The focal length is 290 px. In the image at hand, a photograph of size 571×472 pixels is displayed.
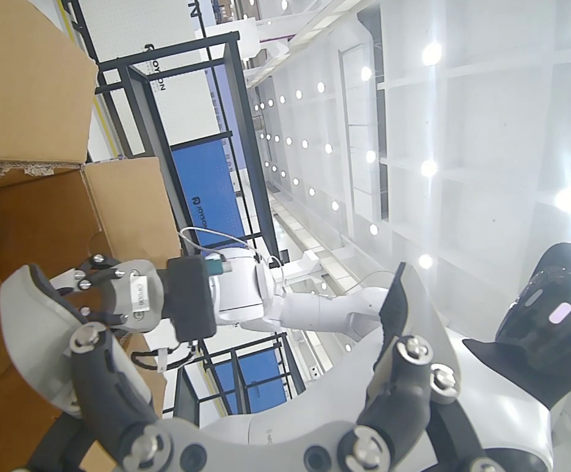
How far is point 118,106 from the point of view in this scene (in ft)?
8.410

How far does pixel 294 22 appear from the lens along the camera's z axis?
692.7cm

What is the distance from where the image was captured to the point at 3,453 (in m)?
0.190

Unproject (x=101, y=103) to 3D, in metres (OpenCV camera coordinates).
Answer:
(-1.653, -1.196, 2.494)

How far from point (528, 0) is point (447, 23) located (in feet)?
3.778

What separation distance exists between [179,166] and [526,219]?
4808 millimetres

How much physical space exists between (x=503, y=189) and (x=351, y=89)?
3.844m

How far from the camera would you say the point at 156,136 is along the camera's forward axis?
1.054 metres

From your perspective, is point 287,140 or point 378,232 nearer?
point 378,232

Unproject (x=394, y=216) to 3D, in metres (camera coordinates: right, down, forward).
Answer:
(2.310, -0.417, 6.455)

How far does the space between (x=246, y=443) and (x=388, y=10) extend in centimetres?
708.2

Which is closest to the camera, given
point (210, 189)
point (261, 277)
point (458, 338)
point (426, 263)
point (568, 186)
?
point (261, 277)

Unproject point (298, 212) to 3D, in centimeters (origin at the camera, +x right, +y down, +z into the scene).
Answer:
(38.1, -69.1, 882.5)

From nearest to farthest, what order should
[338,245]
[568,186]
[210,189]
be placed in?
[210,189] → [568,186] → [338,245]

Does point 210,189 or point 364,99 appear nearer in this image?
point 210,189

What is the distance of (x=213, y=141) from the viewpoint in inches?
113.92

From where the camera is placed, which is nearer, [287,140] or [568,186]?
[568,186]

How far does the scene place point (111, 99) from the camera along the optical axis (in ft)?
8.079

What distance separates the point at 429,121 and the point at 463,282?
2.883 metres

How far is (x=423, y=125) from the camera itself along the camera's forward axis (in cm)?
550.6

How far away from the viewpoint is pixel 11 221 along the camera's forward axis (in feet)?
1.159

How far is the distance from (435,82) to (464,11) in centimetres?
100.9

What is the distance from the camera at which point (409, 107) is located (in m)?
5.649
